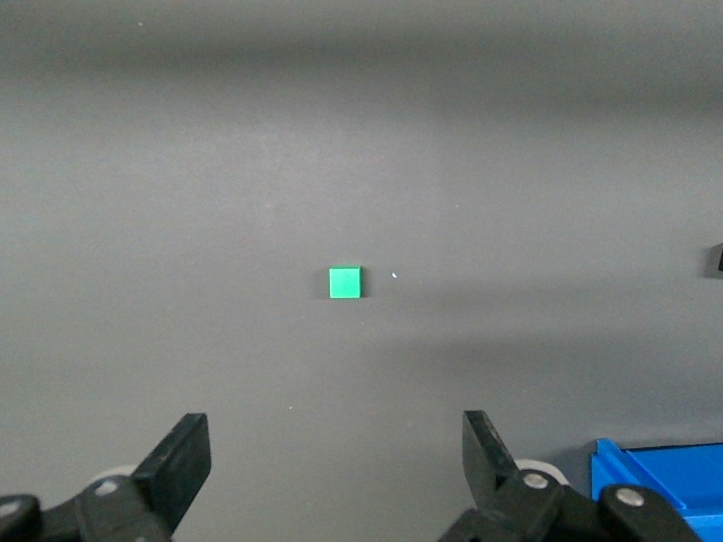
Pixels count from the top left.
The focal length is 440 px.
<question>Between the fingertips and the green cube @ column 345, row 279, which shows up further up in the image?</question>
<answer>the green cube @ column 345, row 279</answer>
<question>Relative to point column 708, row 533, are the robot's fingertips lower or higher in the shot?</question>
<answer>higher</answer>
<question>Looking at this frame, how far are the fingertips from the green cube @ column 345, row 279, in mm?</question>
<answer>360</answer>
